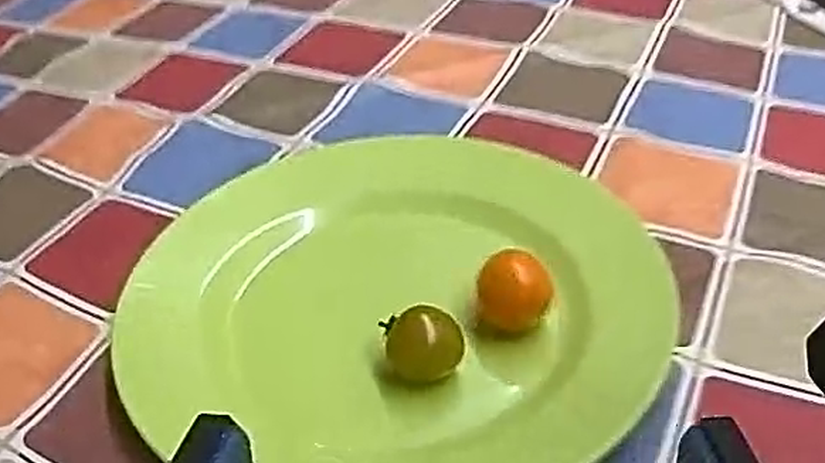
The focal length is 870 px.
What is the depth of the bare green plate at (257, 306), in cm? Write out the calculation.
Real span: about 21.2 cm
Opposite edges: (115, 336), (675, 336)
Span in pixels = 675 - 115 = 560 px
Depth = focal length * real span / span in pixels = 870 * 21.2 / 560 = 32.9 cm
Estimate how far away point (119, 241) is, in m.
0.397
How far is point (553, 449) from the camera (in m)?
0.273
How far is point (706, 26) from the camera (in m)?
0.569
